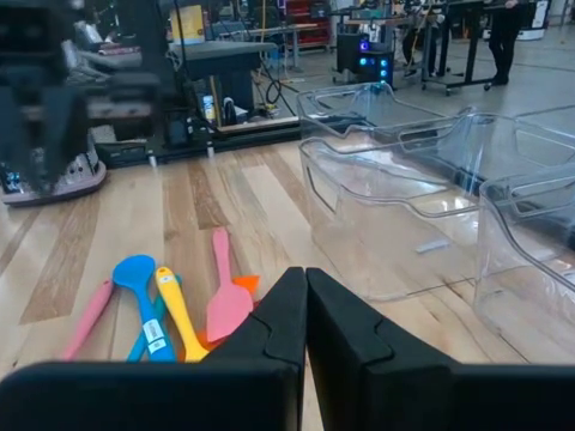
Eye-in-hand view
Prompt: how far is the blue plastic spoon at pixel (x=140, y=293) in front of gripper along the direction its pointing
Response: 8.3 inches.

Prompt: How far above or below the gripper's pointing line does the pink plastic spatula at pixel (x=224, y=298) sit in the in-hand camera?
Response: Down: 4.8 inches.

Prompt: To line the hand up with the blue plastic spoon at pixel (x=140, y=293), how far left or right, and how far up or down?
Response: Left: 5.1 inches / down: 5.1 inches.

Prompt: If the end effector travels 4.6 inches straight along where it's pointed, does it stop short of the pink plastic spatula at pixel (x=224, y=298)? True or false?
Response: True.

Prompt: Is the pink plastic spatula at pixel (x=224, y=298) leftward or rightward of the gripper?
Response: Left.

